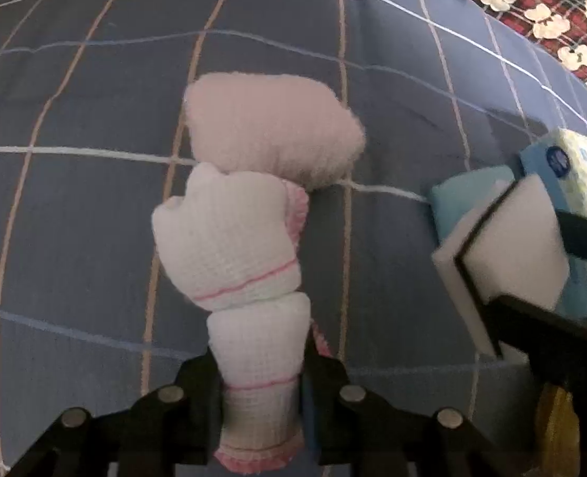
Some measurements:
deeper of the surface at (476,64) and the surface at (218,208):
surface at (476,64)
fluffy pale pink roll position in the image:
(271,135)
the blue checked bedding @ (61,208) distance from lens (cm):
13
